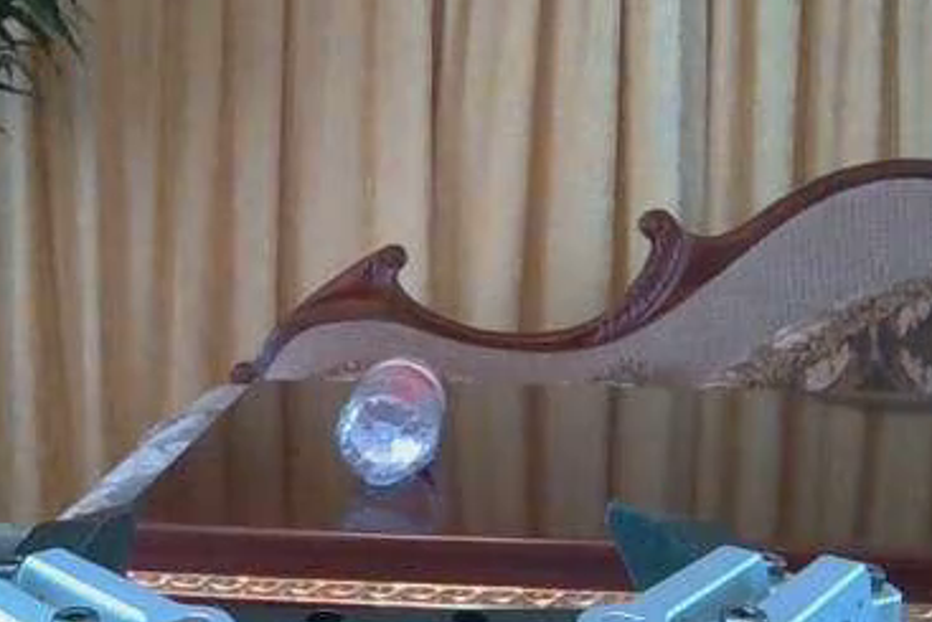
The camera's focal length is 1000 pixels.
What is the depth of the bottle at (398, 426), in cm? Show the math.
Real span ≈ 6.7 cm
Opposite edges: (355, 383), (430, 458)
Apparent span = √((430 − 355)² + (458 − 383)²) = 106 px
Depth = focal length × real span ÷ apparent span = 1000 × 6.7 ÷ 106 = 63.2 cm
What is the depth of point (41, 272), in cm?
273.6
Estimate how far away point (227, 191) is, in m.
2.696
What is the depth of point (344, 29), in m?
2.644
